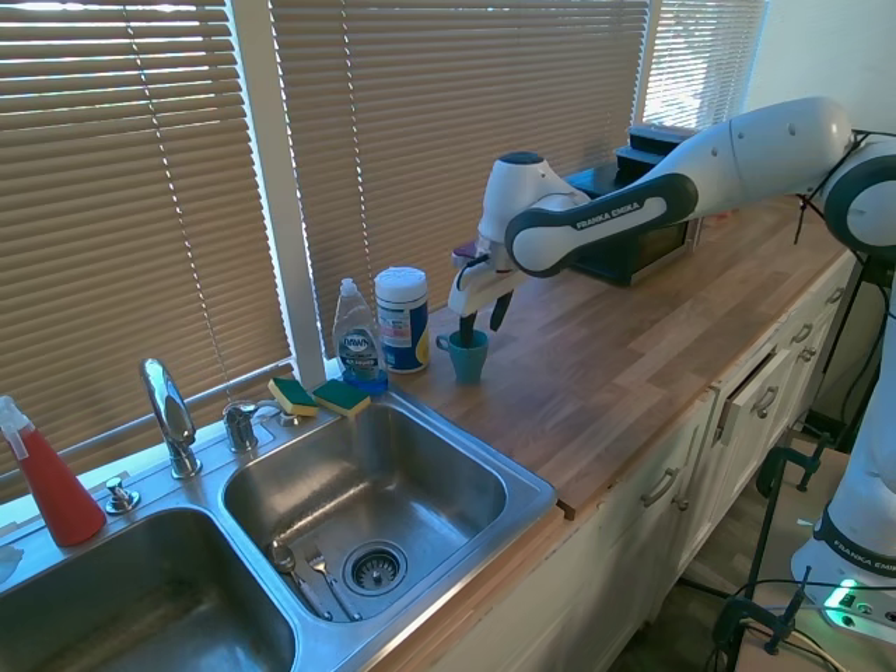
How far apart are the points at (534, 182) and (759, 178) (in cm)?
30.0
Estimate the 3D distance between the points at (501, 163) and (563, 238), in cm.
17.4
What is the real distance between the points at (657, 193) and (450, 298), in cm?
36.8
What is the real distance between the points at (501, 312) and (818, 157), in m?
0.55
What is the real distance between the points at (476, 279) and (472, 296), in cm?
3.2
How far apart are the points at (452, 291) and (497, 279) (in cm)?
9.1
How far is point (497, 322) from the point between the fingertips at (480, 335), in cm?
4.3
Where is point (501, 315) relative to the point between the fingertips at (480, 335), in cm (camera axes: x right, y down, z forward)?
4.0, -3.7, 0.0
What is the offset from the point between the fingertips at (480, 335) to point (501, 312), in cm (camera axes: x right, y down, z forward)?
3.9, -4.2, -0.4
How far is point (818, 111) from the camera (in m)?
0.62
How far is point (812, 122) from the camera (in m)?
0.62
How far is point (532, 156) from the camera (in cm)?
85.4
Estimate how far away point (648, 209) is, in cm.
70.5
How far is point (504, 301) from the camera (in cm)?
104.5
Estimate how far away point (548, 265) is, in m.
0.78
